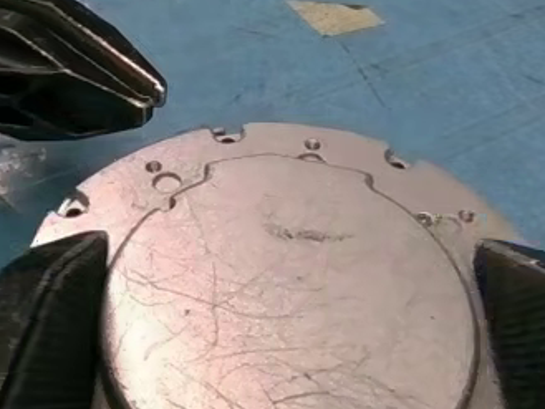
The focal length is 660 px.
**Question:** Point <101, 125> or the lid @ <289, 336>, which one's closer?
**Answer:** The lid @ <289, 336>.

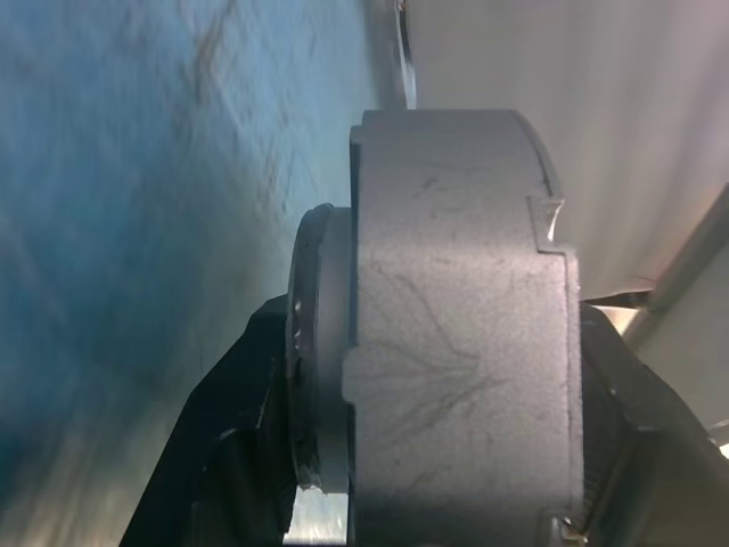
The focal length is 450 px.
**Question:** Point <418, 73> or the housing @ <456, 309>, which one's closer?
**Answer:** The housing @ <456, 309>.

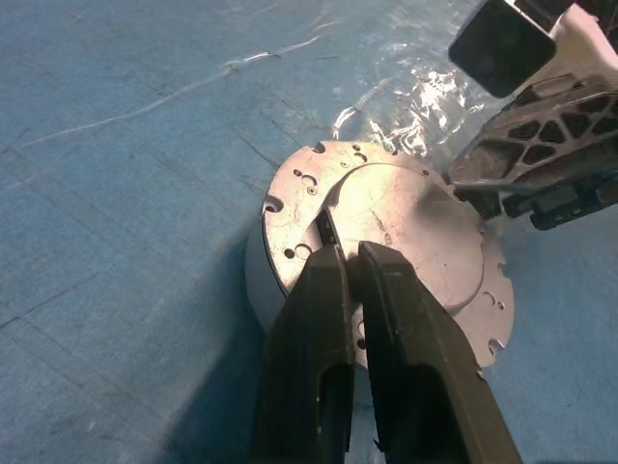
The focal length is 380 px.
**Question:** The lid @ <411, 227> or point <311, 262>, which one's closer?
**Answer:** Point <311, 262>.

